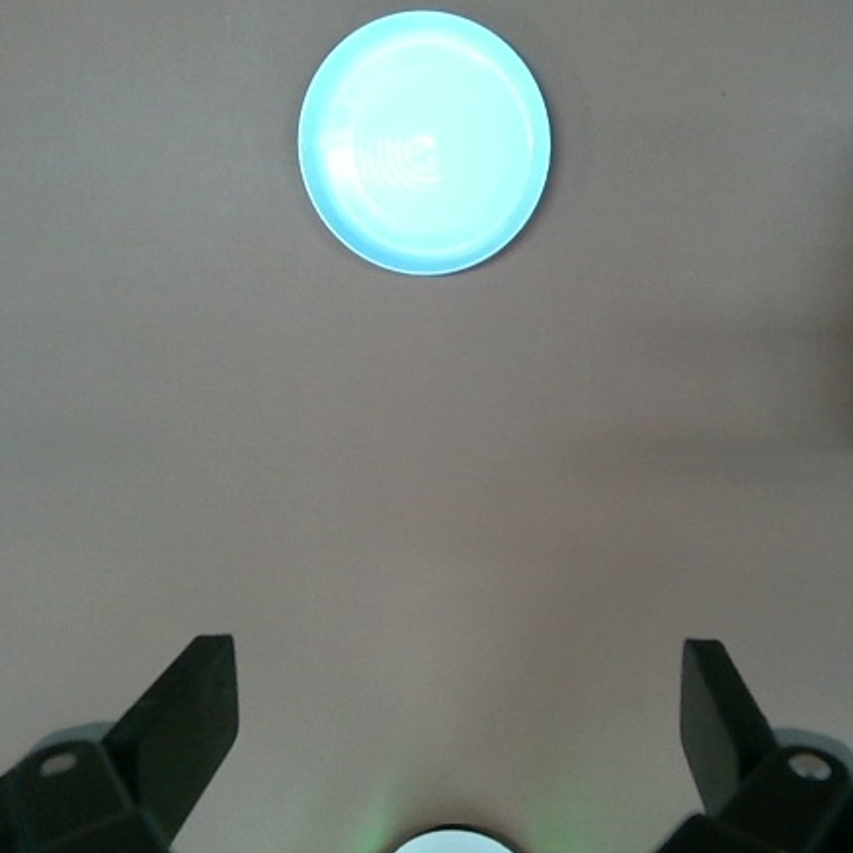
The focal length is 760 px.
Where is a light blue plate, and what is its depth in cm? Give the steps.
Location: (424, 114)
Opposite edges: (424, 12), (424, 274)
Size in pixels = 274 - 12 = 262 px
Real size ~ 18.6 cm
Depth = focal length * real size / size in pixels = 760 * 18.6 / 262 = 54.0 cm
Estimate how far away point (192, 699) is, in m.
0.13
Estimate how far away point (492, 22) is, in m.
0.55
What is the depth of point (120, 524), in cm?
64.2
